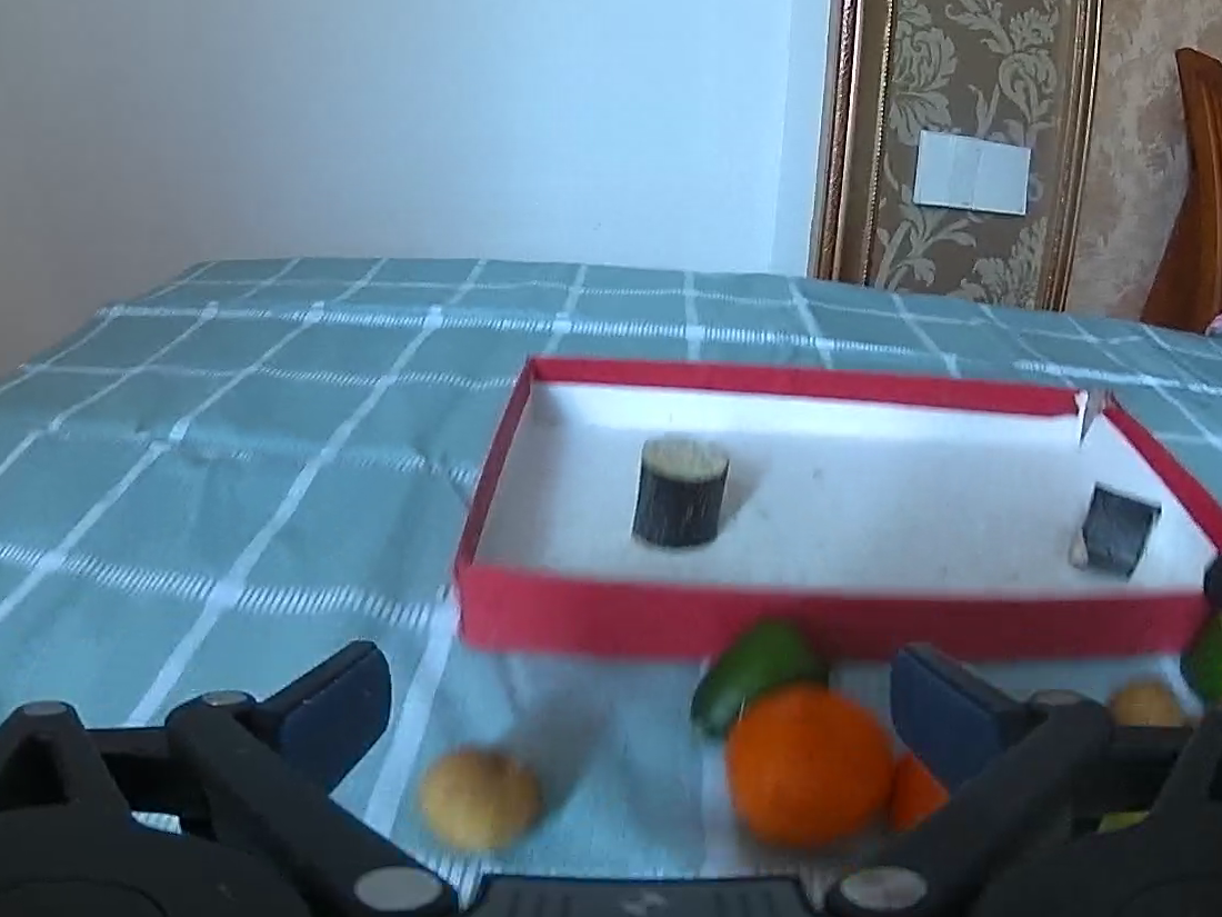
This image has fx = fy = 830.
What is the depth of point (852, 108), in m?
0.844
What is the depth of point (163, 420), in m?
0.396
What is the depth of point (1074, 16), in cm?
86.5
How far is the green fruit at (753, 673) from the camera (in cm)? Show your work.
Real span ≈ 4.0 cm
Edge pixels: (690, 707), (811, 644)
Span in the image = sqrt((811 - 690)^2 + (707 - 644)^2) = 136 px
Depth = focal length * real span / span in the image = 830 * 4.0 / 136 = 24.4 cm
